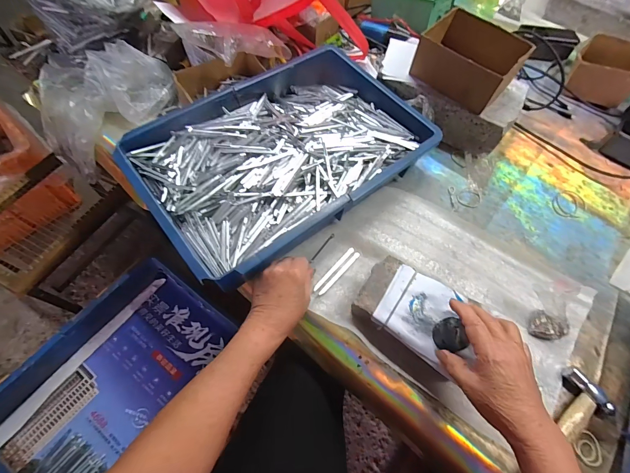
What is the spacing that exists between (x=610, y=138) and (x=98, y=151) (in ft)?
3.089

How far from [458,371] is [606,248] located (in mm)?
384

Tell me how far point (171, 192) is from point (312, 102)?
29.3 centimetres

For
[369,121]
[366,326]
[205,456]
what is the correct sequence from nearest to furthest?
[205,456]
[366,326]
[369,121]

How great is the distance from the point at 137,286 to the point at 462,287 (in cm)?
62.6

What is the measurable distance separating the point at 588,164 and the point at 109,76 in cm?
87.3

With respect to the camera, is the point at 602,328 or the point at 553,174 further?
the point at 553,174

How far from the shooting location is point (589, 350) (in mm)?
422

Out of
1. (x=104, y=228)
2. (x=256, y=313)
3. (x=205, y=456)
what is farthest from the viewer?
(x=104, y=228)

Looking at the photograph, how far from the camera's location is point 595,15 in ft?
2.435

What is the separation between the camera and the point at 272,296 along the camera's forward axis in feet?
1.203

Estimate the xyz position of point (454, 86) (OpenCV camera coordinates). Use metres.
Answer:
(0.231, -0.246, 0.512)

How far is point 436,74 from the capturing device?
518 mm

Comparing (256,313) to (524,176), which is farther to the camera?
(524,176)

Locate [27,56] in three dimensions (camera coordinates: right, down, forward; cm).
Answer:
(-56.7, -35.4, 61.4)

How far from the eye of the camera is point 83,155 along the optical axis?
53.8cm

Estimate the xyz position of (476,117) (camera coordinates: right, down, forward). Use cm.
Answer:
(27.0, -19.8, 52.0)

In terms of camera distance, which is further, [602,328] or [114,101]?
[114,101]

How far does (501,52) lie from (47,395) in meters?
0.987

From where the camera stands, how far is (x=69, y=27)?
55.4 cm

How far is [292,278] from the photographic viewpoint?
0.367 meters

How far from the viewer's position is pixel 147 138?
0.461m

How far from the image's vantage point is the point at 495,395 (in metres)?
0.293
